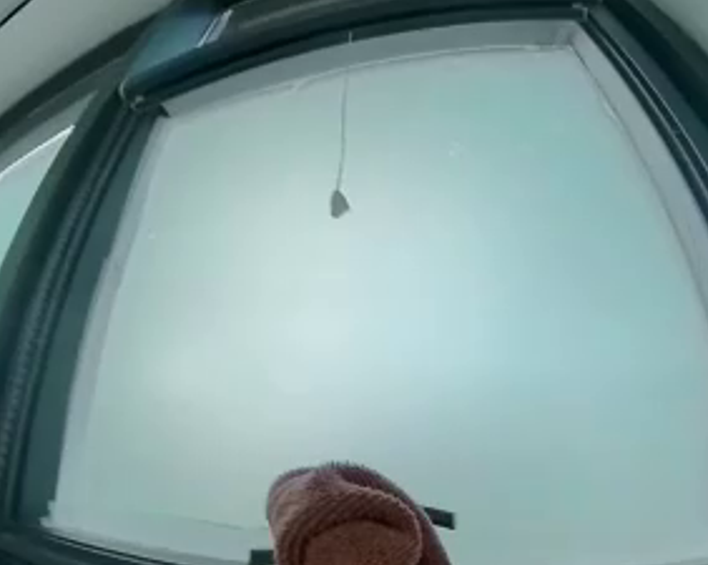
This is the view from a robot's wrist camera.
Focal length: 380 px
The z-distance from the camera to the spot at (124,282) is 20.4 inches.
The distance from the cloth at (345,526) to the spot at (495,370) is 11.1 inches.
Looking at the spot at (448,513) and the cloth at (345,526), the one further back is the spot at (448,513).
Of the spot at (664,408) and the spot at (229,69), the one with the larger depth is the spot at (229,69).
